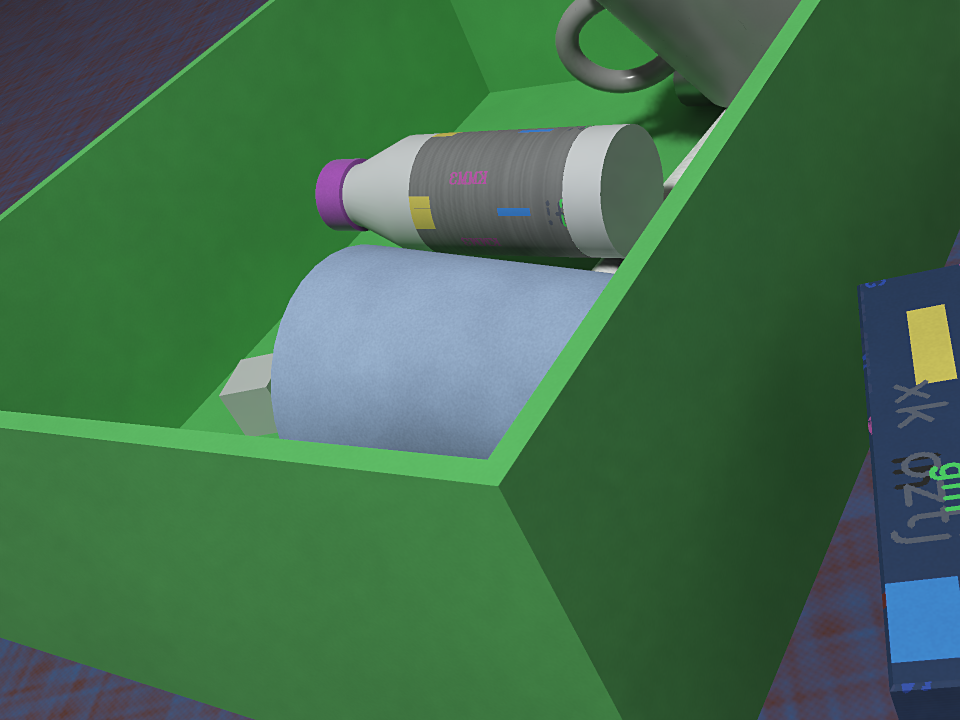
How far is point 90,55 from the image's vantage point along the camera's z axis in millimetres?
1208

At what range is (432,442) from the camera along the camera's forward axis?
0.330 metres

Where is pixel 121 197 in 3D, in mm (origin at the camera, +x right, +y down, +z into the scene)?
(-147, -67, 482)

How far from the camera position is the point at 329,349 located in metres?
0.345

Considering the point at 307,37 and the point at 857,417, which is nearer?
the point at 857,417

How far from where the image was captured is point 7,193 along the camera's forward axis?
3.026 ft

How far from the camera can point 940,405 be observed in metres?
0.240

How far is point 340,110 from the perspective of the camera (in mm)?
580

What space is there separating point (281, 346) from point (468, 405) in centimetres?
6.9

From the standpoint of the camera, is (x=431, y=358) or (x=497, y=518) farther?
(x=431, y=358)

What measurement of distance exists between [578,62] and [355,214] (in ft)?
0.390

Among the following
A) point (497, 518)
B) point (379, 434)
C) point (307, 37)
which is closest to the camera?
point (497, 518)

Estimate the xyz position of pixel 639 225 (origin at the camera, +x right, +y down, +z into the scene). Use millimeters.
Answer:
(57, -48, 419)

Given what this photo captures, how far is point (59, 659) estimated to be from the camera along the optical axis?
41.7 centimetres

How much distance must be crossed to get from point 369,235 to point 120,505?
0.312 metres

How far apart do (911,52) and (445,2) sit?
1.094 ft

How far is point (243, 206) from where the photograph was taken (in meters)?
0.533

